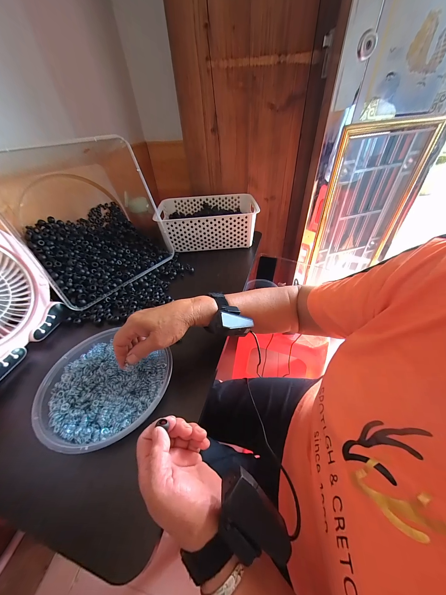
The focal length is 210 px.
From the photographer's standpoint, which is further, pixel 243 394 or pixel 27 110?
pixel 27 110

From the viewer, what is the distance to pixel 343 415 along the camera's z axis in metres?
0.218

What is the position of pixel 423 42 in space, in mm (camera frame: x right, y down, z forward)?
(482, -612, 500)

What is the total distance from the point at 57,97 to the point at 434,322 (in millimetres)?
943

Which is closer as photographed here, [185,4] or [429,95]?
[185,4]

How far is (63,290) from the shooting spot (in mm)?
451

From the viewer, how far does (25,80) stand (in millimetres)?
535

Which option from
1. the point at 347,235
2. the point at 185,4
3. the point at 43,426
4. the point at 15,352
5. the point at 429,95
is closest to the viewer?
the point at 43,426

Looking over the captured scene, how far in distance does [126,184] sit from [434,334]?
0.851m

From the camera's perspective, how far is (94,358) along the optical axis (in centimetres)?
34.9

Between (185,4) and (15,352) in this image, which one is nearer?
(15,352)

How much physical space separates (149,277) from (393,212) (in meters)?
0.979

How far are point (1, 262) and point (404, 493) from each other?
0.587m

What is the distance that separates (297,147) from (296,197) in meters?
0.162

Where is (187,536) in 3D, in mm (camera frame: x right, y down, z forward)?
(-30, 202, 176)

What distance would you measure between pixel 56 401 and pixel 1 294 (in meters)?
0.217

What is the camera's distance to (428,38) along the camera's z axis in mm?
497

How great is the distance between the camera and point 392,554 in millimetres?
141

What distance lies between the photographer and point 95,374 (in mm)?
330

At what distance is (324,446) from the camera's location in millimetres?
223

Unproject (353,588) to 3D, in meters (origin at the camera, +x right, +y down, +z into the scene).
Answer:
(0.093, 0.208, 0.148)

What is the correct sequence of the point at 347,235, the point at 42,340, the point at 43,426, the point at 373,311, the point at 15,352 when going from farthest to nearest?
the point at 347,235 > the point at 42,340 > the point at 15,352 > the point at 43,426 > the point at 373,311

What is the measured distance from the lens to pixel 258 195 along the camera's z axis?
2.509 feet
